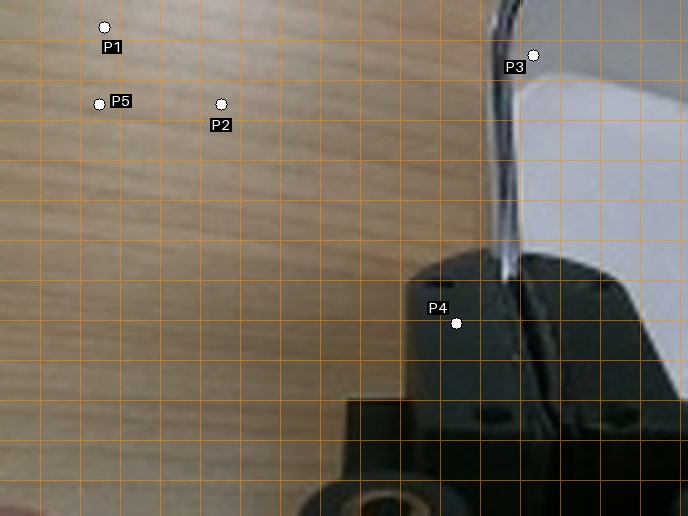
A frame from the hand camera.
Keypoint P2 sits 17.1 centimeters from the camera.
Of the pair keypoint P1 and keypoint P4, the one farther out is keypoint P1.
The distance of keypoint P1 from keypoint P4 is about 10.4 centimeters.
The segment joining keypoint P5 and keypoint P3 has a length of 6.6 centimeters.
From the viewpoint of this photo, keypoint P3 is 16.3 centimeters away.
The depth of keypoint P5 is 16.2 centimeters.
